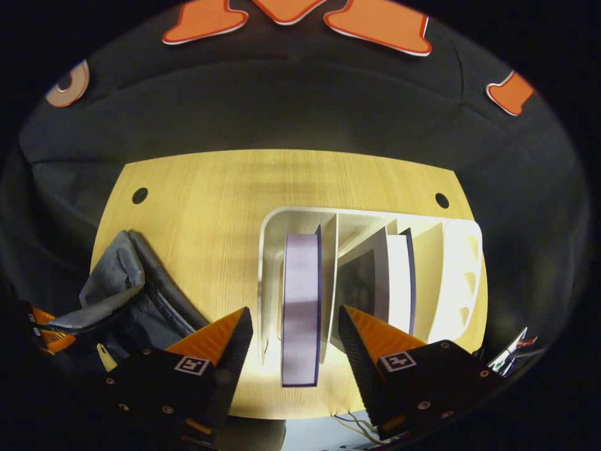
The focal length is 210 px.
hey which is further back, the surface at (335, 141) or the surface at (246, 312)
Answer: The surface at (335, 141)
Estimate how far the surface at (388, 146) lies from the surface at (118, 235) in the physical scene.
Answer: Approximately 0.71 metres
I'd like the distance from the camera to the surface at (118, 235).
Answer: Approximately 0.33 metres
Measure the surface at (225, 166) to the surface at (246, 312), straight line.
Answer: Approximately 0.44 metres
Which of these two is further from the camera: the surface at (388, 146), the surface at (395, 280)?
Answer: The surface at (388, 146)
